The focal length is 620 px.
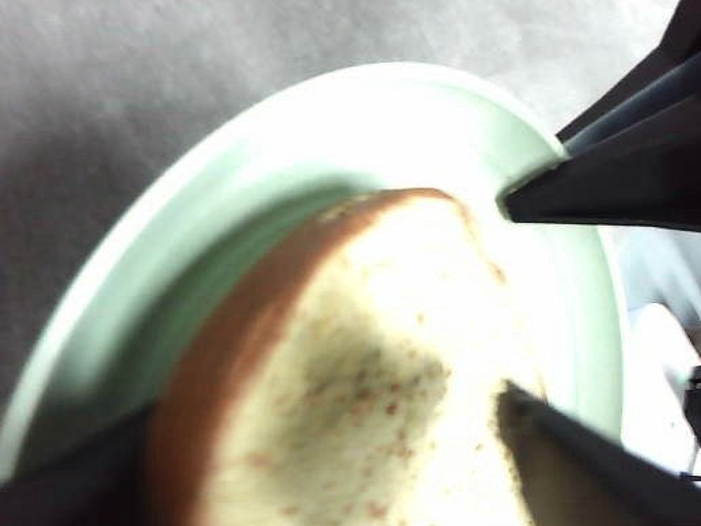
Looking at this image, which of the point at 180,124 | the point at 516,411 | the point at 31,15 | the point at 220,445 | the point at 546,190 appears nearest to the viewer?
the point at 220,445

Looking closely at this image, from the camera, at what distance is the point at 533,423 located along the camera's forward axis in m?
0.111

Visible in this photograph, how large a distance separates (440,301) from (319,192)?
0.138 feet

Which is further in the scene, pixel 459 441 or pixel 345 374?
pixel 459 441

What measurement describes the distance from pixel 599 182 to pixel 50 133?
16.5cm

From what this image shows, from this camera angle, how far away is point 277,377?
9.2cm

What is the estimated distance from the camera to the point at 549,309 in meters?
0.210

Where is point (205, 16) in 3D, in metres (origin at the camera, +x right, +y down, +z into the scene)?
(-0.057, -0.097, 0.245)

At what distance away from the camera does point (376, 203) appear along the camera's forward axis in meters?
0.112

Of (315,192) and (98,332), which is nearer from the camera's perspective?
(98,332)

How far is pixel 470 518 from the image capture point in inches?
5.11

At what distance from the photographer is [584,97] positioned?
45.7 centimetres

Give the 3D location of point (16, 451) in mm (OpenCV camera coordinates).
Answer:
(-47, 26, 86)

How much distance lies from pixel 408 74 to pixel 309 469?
8.6 centimetres

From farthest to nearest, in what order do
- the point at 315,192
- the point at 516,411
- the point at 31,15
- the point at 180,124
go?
1. the point at 180,124
2. the point at 31,15
3. the point at 315,192
4. the point at 516,411

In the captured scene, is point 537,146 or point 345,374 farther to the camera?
point 537,146

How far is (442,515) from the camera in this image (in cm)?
12.4

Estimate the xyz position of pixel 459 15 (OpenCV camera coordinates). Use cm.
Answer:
(6.6, -14.9, 37.6)

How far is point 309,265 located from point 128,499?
0.156 ft

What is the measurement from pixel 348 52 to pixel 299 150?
18.4cm

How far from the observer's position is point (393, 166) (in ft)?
0.517

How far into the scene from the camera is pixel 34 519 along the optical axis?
0.078m

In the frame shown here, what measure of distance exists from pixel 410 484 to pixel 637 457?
41mm
